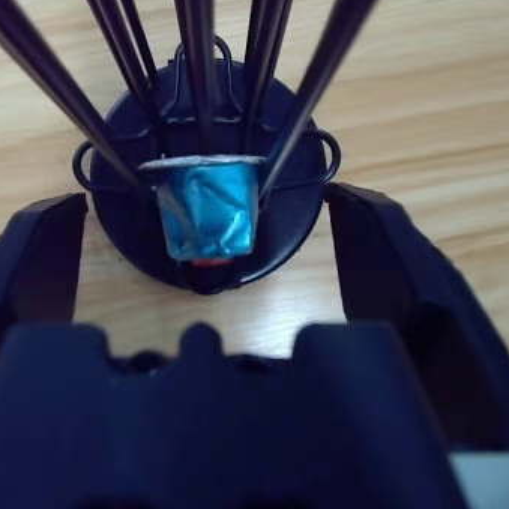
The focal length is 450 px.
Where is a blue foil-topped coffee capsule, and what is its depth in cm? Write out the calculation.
Location: (204, 191)
Endpoints: (201, 156), (201, 262)
Span in pixels = 262 - 156 = 106 px
Real span ≈ 3.4 cm
Depth = focal length × real span / span in pixels = 450 × 3.4 / 106 = 14.4 cm
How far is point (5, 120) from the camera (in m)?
0.222
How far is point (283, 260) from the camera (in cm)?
20.3
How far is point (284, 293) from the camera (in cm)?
20.8
